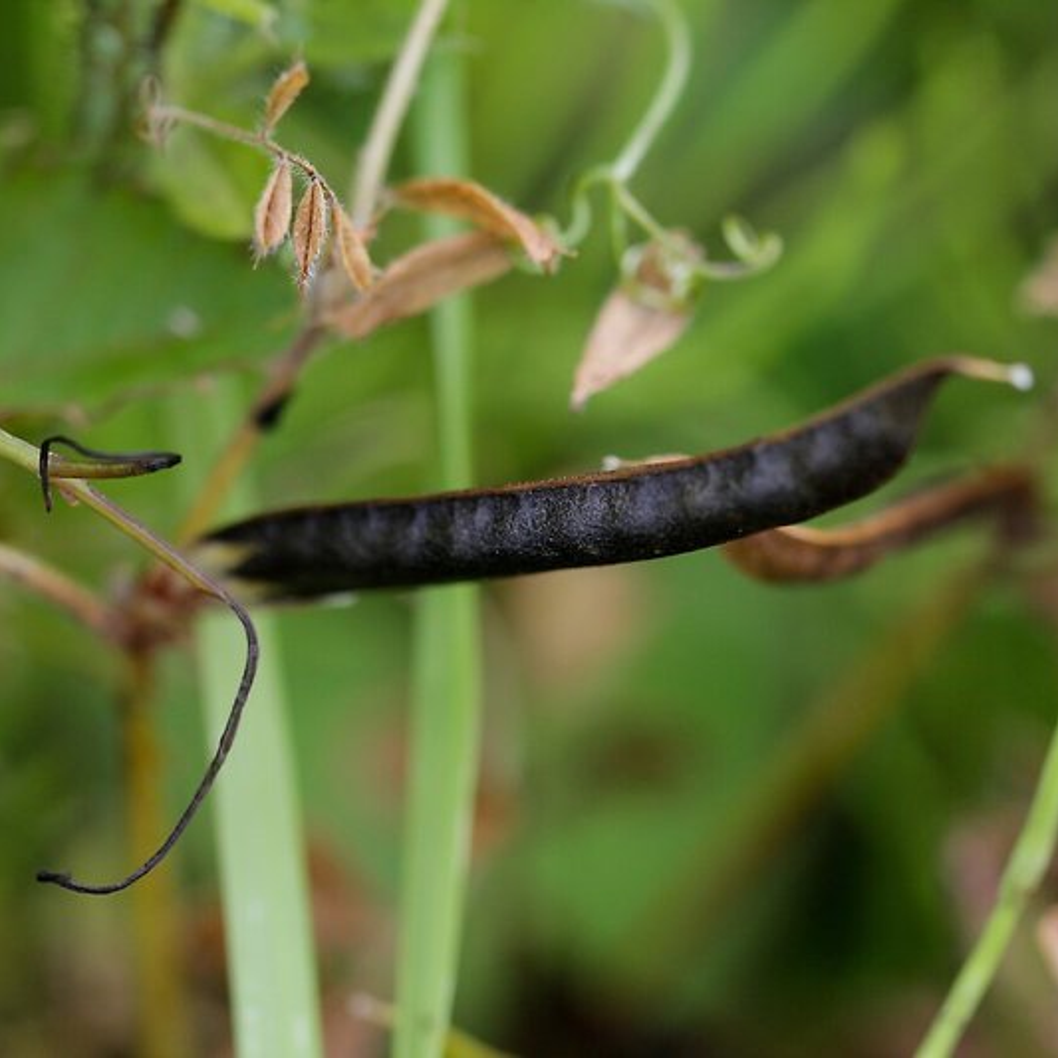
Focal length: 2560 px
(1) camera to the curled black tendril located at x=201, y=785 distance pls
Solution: Around 5 in
